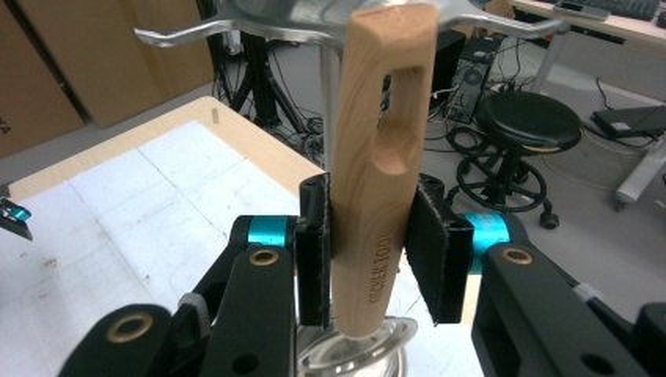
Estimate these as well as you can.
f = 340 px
Query: How far into the scene is the spot at pixel (500, 193), counting from the camera? Report lengths in meters. Round it. Reply in plain English.
Result: The estimated depth of the spot at pixel (500, 193) from the camera is 1.3 meters.
Query: Out of the spot at pixel (203, 68) and the wooden-handled utensil at (380, 148), which one is the farther away? Reply in plain English.
Result: Measured from the camera, the farther of the spot at pixel (203, 68) and the wooden-handled utensil at (380, 148) is the spot at pixel (203, 68).
Query: Estimate how far from the lens the spot at pixel (33, 104) is. Report lengths in meters. Round it. Reply in plain English.
Result: From where the picture was taken, the spot at pixel (33, 104) is about 1.6 meters away.
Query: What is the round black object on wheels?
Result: It is a rolling stool with a padded seat.
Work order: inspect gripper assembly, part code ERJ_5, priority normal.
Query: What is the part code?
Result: ERJ_5
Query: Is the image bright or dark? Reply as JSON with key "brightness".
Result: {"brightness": "bright"}
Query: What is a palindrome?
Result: A palindrome is a word or phrase that reads the same forwards and backwards.
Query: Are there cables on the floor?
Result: Yes, there are loose cables on the floor in the background.
